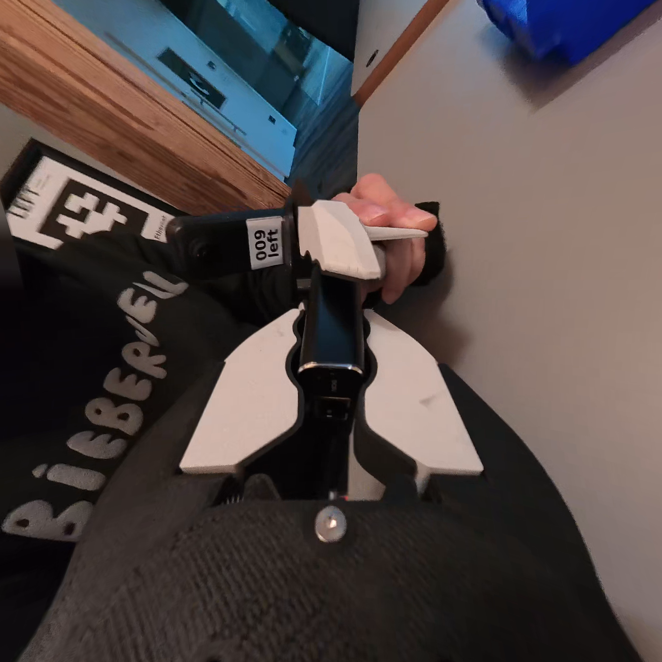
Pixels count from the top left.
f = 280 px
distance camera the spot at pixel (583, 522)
12.5 centimetres
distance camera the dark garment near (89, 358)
29.3 centimetres
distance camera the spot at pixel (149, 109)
63.9 centimetres
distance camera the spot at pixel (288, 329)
11.1 centimetres
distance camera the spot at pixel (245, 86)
436.4 centimetres
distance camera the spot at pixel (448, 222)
26.2 centimetres
